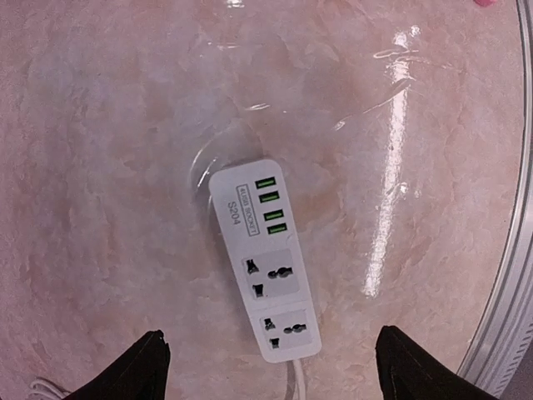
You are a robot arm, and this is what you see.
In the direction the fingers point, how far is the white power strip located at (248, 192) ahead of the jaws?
11.0 cm
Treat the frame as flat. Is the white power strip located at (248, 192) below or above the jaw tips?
above
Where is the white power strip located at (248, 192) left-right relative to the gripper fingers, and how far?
1.3 cm to the left
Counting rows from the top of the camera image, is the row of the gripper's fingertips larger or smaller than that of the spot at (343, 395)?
smaller
